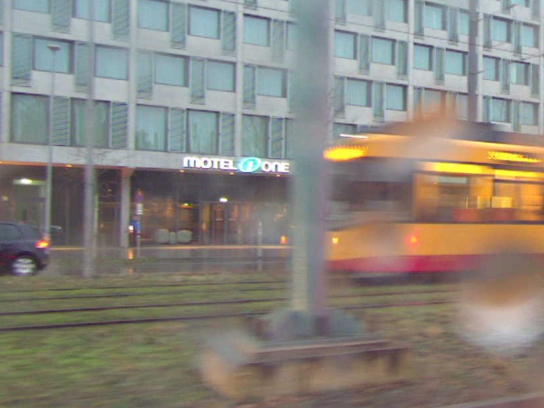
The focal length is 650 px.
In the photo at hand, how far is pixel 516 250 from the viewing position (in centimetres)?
1405

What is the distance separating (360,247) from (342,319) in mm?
4858

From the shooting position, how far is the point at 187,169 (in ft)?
131

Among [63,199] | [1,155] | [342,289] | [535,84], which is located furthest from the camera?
[535,84]

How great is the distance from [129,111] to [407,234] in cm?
2611

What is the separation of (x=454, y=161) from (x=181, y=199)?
53.3 metres

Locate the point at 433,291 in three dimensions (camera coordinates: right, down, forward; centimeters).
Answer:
(273, 143, 1080)

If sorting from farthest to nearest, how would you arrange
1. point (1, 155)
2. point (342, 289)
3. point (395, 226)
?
1. point (1, 155)
2. point (395, 226)
3. point (342, 289)

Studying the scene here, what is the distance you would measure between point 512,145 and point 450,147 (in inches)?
67.8

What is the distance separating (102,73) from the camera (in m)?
36.7

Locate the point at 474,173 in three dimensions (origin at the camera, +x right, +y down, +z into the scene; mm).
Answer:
(4350, -646, 13543)

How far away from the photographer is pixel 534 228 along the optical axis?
1424cm

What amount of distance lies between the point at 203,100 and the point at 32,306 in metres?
29.2

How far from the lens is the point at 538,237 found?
1430 cm

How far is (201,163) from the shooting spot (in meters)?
37.8

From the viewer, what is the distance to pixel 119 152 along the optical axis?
36460 mm

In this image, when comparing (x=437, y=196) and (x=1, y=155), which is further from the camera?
(x=1, y=155)

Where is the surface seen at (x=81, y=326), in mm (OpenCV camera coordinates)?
(-2145, 1376, 8100)

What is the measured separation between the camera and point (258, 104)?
39153 mm

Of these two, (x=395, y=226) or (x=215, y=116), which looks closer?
(x=395, y=226)

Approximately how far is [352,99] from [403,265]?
2938 centimetres

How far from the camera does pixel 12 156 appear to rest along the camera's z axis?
35.4 metres

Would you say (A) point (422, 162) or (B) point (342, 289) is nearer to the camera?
(B) point (342, 289)
